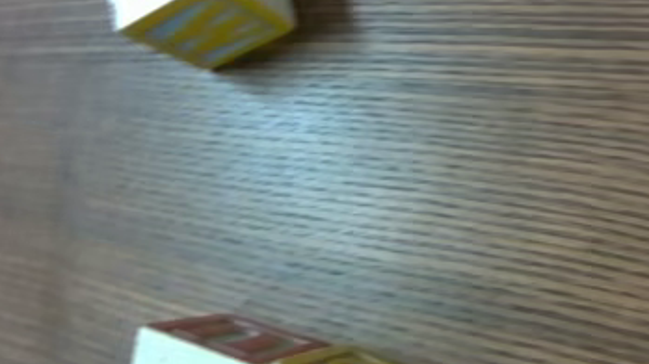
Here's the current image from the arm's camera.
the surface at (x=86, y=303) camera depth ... 17.9 centimetres
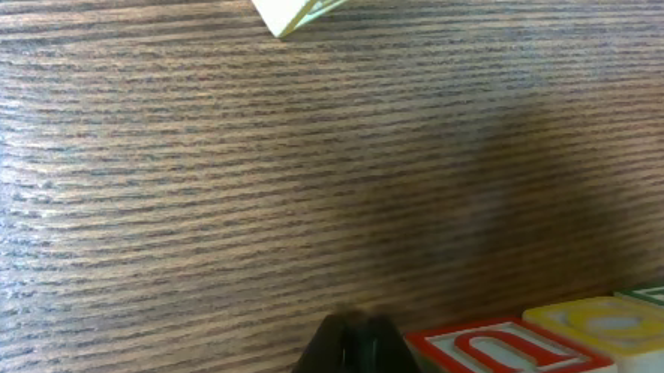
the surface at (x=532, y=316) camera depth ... 10.9 centimetres
